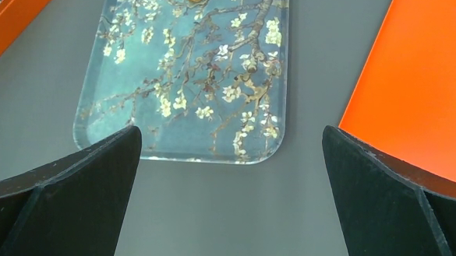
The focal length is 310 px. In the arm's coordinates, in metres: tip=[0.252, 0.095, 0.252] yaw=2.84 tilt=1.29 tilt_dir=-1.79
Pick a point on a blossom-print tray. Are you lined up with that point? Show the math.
Blossom-print tray: pixel (190, 72)
Where the gripper would land if lowered straight down: (284, 184)
Gap right in the picture ≈ -0.124 m
Gap up in the picture ≈ 0.156 m
Picture right, in the arm's axes = (cos(yaw), sin(yaw)) = (cos(2.84), sin(2.84)) = (-0.955, 0.297)
Picture up, in the arm's axes = (-sin(yaw), cos(yaw)) = (-0.297, -0.955)
Move = gap right · picture right + gap up · picture up = -0.124 · (-0.955, 0.297) + 0.156 · (-0.297, -0.955) = (0.072, -0.186) m
Target = tip + move = (0.252, 0.095) + (0.072, -0.186) = (0.324, -0.091) m
Length of the move = √(0.072² + (-0.186)²) = 0.199 m
Lined up (within 0.02 m)? 0.199 ≥ 0.02, so no
